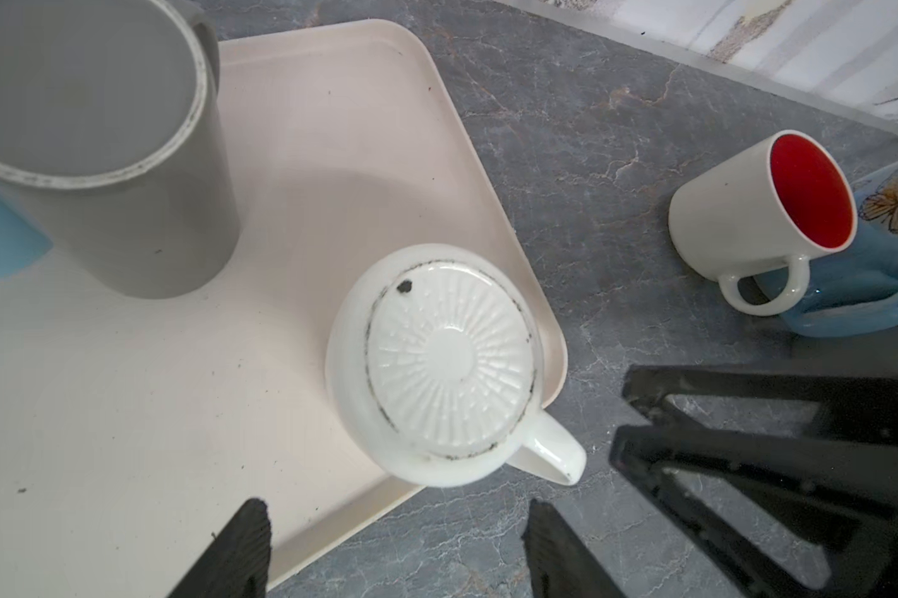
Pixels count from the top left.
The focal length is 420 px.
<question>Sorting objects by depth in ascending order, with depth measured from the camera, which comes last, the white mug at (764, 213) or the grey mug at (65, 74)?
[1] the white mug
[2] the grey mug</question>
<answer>1</answer>
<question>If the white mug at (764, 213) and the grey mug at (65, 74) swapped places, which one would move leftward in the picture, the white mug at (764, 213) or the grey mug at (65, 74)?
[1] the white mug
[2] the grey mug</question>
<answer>1</answer>
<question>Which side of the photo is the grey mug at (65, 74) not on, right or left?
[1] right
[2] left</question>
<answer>1</answer>
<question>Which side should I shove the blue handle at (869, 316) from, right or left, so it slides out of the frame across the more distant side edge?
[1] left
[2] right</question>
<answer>2</answer>
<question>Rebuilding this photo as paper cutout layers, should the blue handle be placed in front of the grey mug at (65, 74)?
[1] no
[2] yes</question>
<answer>1</answer>
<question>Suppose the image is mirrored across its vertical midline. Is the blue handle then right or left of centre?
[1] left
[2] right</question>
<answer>1</answer>
